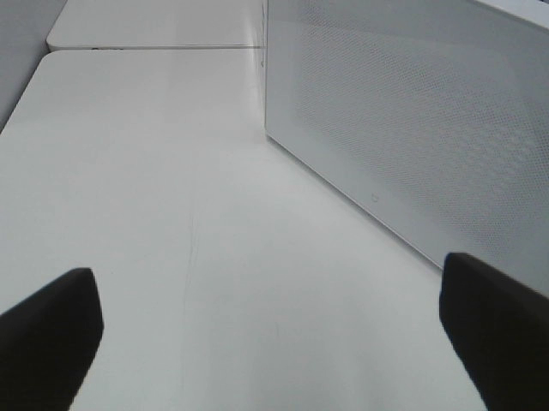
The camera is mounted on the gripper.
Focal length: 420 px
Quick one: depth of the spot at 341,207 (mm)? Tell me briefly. Roughly 480 mm from the viewpoint.
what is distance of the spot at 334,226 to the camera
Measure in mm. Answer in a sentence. The depth is 463 mm.
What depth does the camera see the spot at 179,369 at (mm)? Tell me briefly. 361 mm or so.
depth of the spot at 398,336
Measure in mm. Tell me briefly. Close to 383 mm.
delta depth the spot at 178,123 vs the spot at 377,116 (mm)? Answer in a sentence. It's 192 mm deeper.
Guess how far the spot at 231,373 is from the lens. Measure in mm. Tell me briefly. Close to 360 mm.
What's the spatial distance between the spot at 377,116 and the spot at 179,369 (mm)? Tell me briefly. Around 278 mm, point to point.
